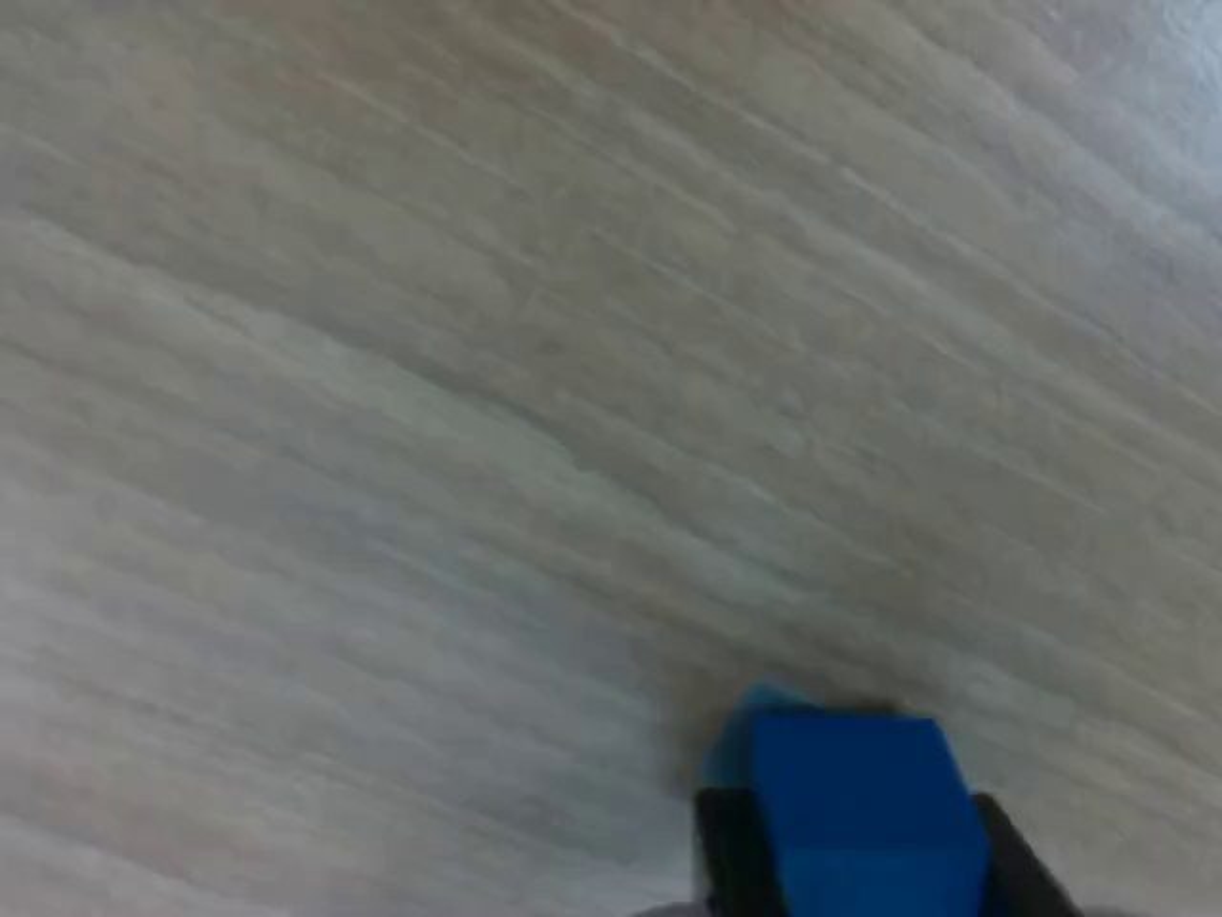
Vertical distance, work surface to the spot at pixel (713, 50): 0.0in
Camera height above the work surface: 5.1in
